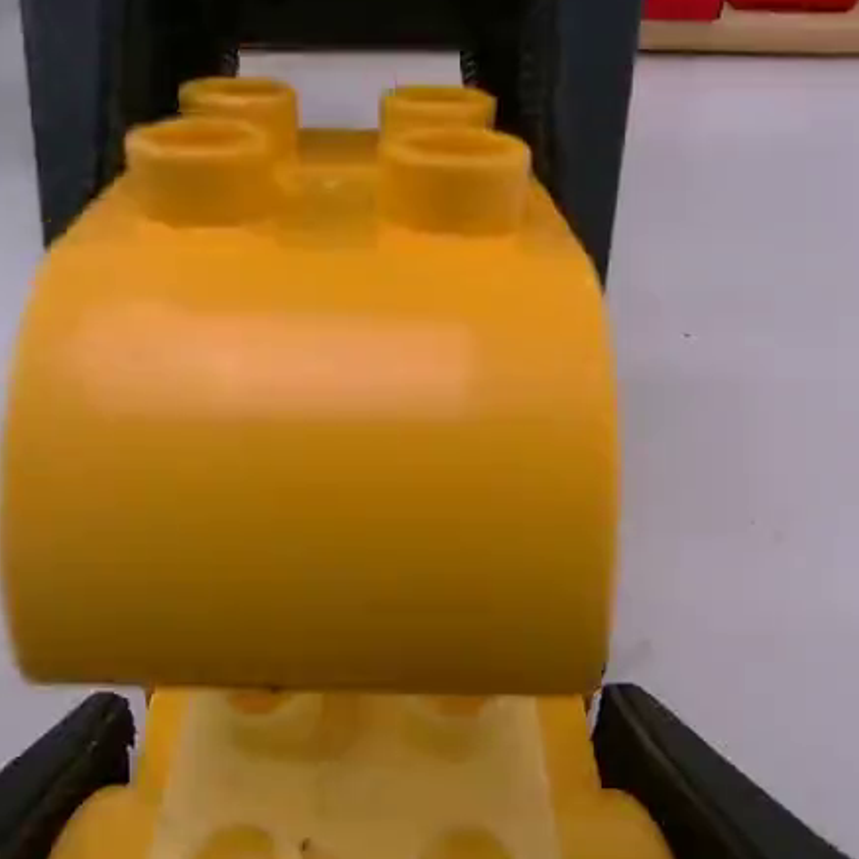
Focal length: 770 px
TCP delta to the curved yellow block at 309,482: Left 0cm, up 5cm, back 3cm.
